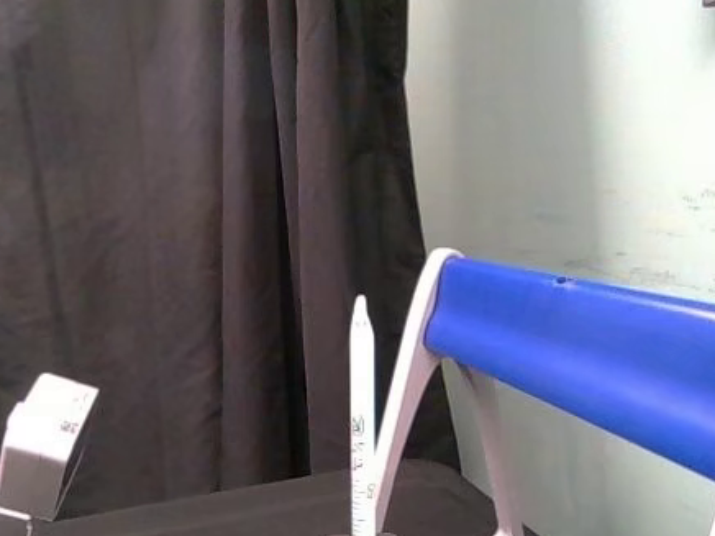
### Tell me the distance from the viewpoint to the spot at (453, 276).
Roughly 467 mm.

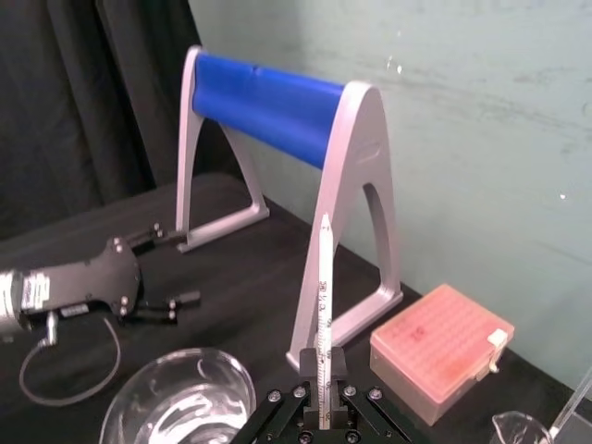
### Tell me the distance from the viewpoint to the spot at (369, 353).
Roughly 395 mm.

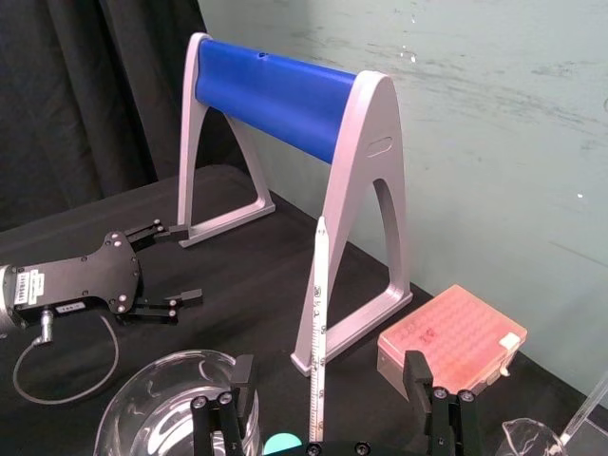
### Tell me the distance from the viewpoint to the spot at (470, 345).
Roughly 336 mm.

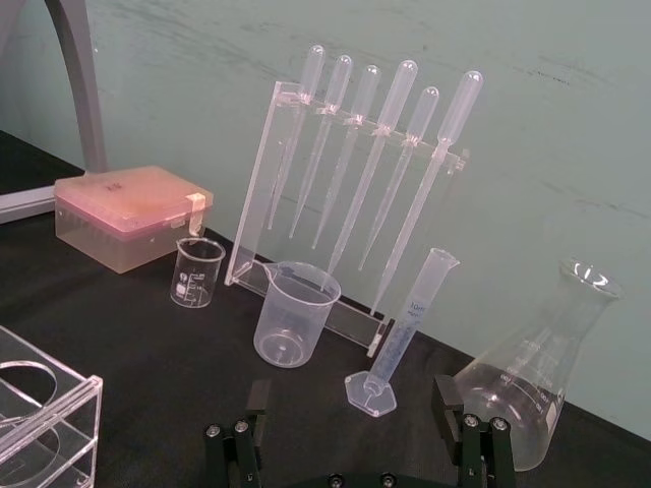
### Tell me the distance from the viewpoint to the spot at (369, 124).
Roughly 316 mm.

